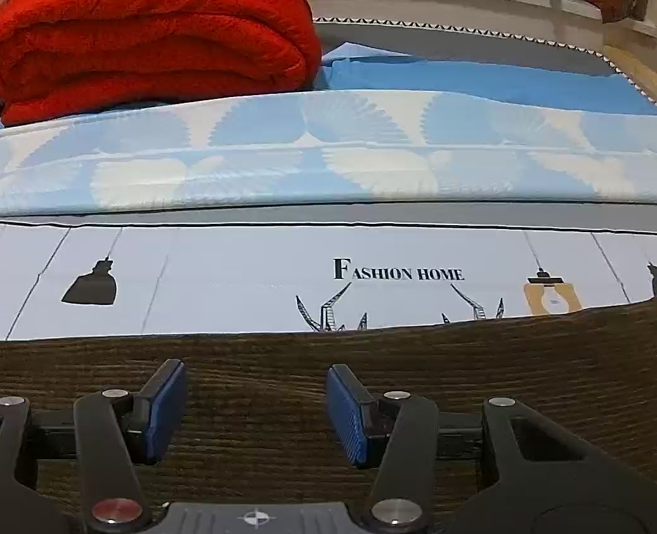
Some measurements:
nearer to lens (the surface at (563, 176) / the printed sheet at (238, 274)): the printed sheet at (238, 274)
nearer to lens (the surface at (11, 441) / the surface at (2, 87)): the surface at (11, 441)
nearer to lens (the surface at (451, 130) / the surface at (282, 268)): the surface at (282, 268)
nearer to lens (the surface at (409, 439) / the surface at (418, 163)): the surface at (409, 439)
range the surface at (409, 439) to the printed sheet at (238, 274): 36.8 cm
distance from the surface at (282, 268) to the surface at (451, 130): 35.5 cm
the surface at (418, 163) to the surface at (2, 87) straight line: 69.2 cm
